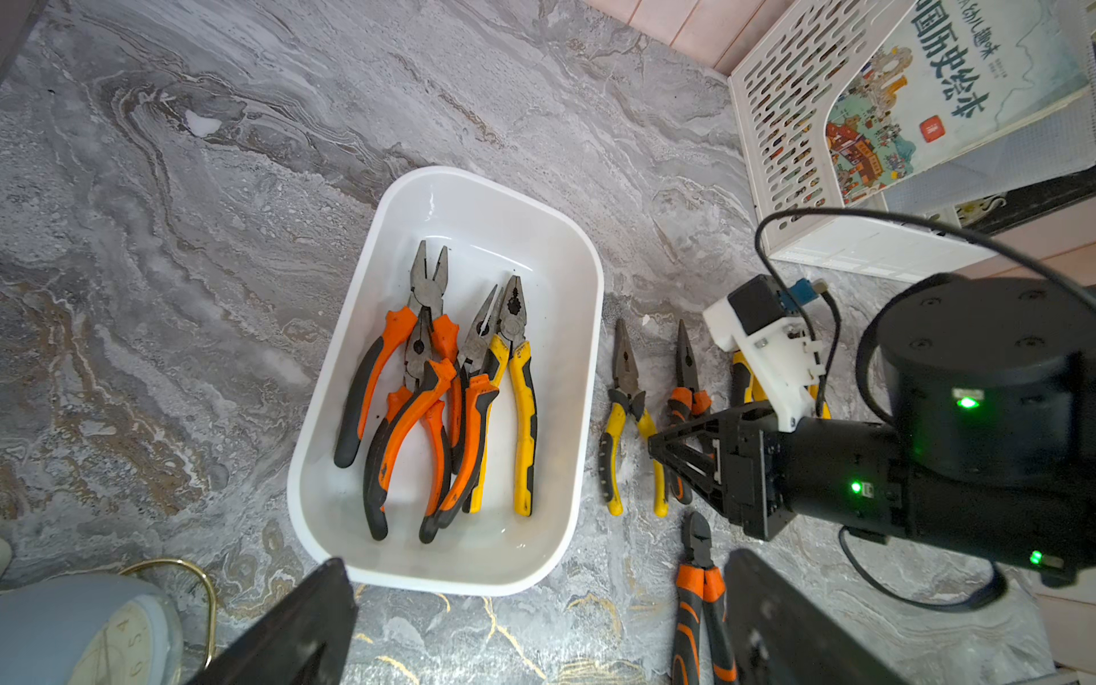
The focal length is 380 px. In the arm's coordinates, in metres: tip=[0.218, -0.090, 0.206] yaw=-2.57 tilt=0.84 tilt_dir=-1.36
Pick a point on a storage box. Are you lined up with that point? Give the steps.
Storage box: at (471, 182)
Spot straight below the gripper: (443, 512)
Gap right in the image: about 0.001 m
Gap up in the image: about 0.206 m
Image right, in the arm's axes = (cos(yaw), sin(yaw)) = (cos(-2.57), sin(-2.57)) = (-0.841, -0.541)
Image up, in the arm's axes = (-sin(yaw), cos(yaw)) = (0.541, -0.841)
Move = gap right * image right + gap up * image up = 0.001 * (-0.841, -0.541) + 0.206 * (0.541, -0.841) = (0.111, -0.174) m
Target = tip + move = (0.218, -0.090) + (0.111, -0.174) = (0.329, -0.264) m
Distance to move = sqrt(0.111^2 + (-0.174)^2) = 0.206 m
Lined up (within 0.02 m)? 0.206 >= 0.02, so no
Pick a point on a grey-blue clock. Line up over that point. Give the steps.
Grey-blue clock: at (89, 629)
Spot straight below the gripper: (443, 512)
Gap right in the image: about -0.140 m
Gap up in the image: about -0.033 m
Image right, in the arm's axes = (cos(yaw), sin(yaw)) = (cos(-2.57), sin(-2.57)) = (-0.841, -0.541)
Image up, in the arm's axes = (-sin(yaw), cos(yaw)) = (0.541, -0.841)
Move = gap right * image right + gap up * image up = -0.140 * (-0.841, -0.541) + (-0.033) * (0.541, -0.841) = (0.100, 0.103) m
Target = tip + move = (0.218, -0.090) + (0.100, 0.103) = (0.318, 0.013) m
Distance to move = sqrt(0.100^2 + 0.103^2) = 0.144 m
Lined up already (within 0.02 m)? 0.144 >= 0.02, so no
